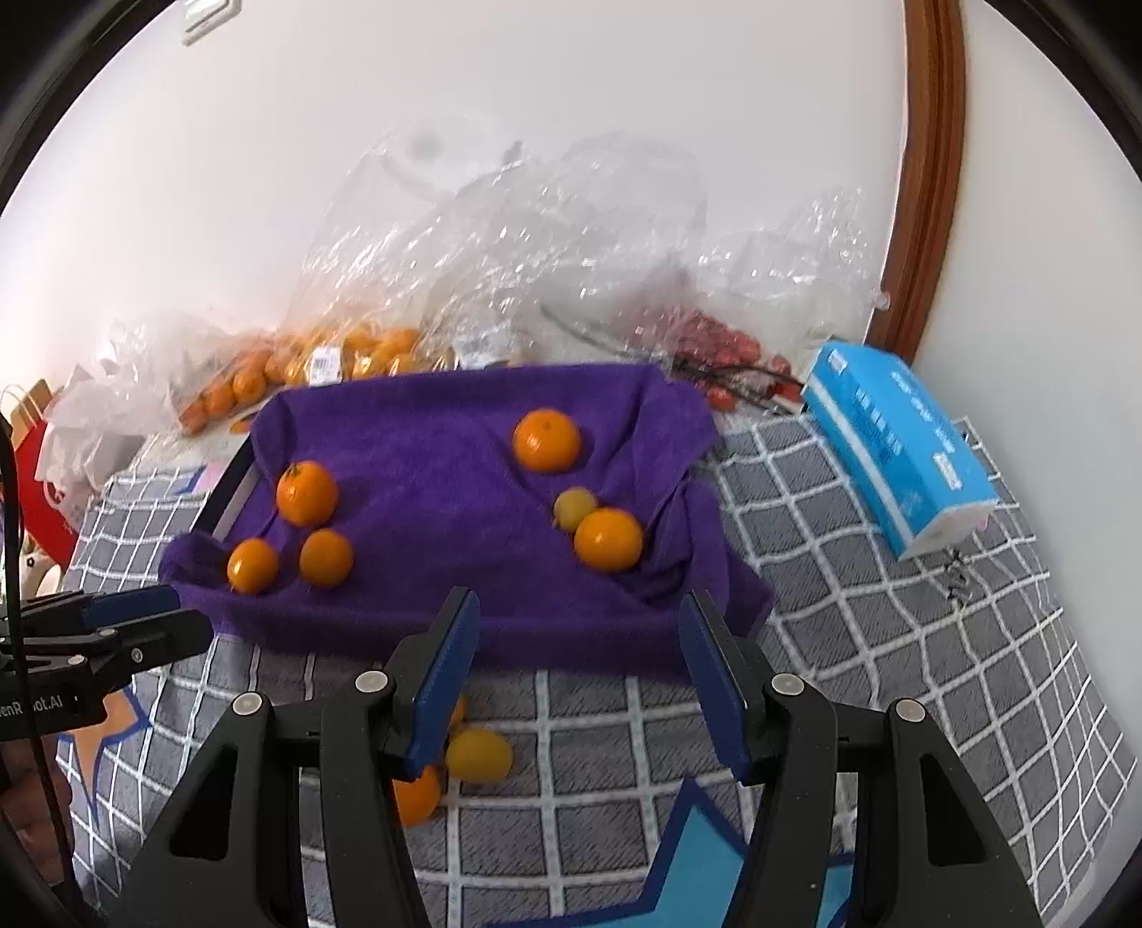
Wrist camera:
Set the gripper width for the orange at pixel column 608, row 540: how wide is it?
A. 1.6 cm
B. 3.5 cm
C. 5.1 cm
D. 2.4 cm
B
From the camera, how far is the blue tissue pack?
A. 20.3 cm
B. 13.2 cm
A
